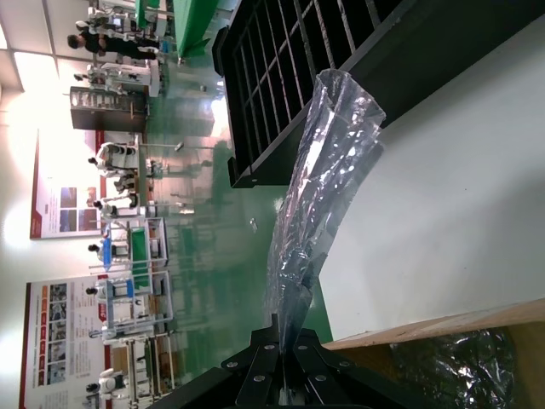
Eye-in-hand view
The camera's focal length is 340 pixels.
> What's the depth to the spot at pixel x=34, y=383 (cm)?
563.7 cm
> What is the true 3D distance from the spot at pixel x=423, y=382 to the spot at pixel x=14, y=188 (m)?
7.896 m
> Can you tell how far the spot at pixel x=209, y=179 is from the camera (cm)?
409.5 cm
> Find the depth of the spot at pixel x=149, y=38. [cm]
553.0 cm
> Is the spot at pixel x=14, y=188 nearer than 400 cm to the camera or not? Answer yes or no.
no
